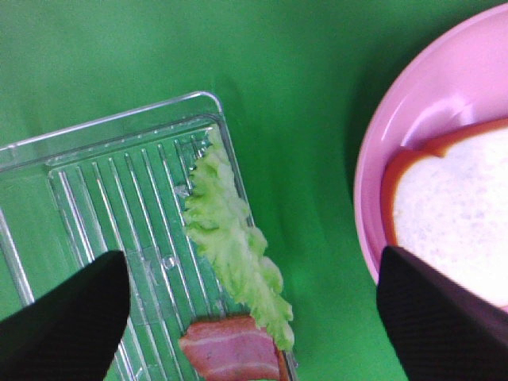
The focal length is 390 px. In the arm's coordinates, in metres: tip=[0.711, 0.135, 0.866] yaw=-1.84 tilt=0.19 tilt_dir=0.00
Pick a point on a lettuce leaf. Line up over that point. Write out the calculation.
Lettuce leaf: pixel (233, 245)
Going straight down, the gripper lands at: (259, 186)
Offset right in the image ≈ -0.014 m
Offset up in the image ≈ -0.031 m
Image right, in the arm's axes = (cos(yaw), sin(yaw)) = (cos(-1.84), sin(-1.84)) = (-0.266, -0.964)
Image up, in the arm's axes = (-sin(yaw), cos(yaw)) = (0.964, -0.266)
Move = offset right × image right + offset up × image up = -0.014 × (-0.266, -0.964) + (-0.031) × (0.964, -0.266) = (-0.026, 0.022) m
Goal = tip + move = (0.711, 0.135) + (-0.026, 0.022) = (0.685, 0.157) m
Length of the move = √((-0.026)² + 0.022²) = 0.034 m
Lined up already (within 0.02 m)? 0.034 ≥ 0.02, so no
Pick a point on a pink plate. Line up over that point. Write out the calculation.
Pink plate: pixel (452, 87)
Going straight down, the gripper lands at: (259, 186)
Offset right in the image ≈ 0.110 m
Offset up in the image ≈ 0.064 m
Image right, in the arm's axes = (cos(yaw), sin(yaw)) = (cos(-1.84), sin(-1.84)) = (-0.266, -0.964)
Image up, in the arm's axes = (-sin(yaw), cos(yaw)) = (0.964, -0.266)
Move = offset right × image right + offset up × image up = 0.110 × (-0.266, -0.964) + 0.064 × (0.964, -0.266) = (0.032, -0.123) m
Goal = tip + move = (0.711, 0.135) + (0.032, -0.123) = (0.743, 0.012) m
Length of the move = √(0.032² + (-0.123)²) = 0.127 m
Lined up already (within 0.02 m)? 0.127 ≥ 0.02, so no
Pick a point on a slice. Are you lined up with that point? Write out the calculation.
Slice: pixel (228, 349)
Going straight down, the gripper lands at: (259, 186)
Offset right in the image ≈ -0.018 m
Offset up in the image ≈ -0.108 m
Image right, in the arm's axes = (cos(yaw), sin(yaw)) = (cos(-1.84), sin(-1.84)) = (-0.266, -0.964)
Image up, in the arm's axes = (-sin(yaw), cos(yaw)) = (0.964, -0.266)
Move = offset right × image right + offset up × image up = -0.018 × (-0.266, -0.964) + (-0.108) × (0.964, -0.266) = (-0.099, 0.046) m
Goal = tip + move = (0.711, 0.135) + (-0.099, 0.046) = (0.612, 0.181) m
Length of the move = √((-0.099)² + 0.046²) = 0.109 m
Lined up (within 0.02 m)? 0.109 ≥ 0.02, so no
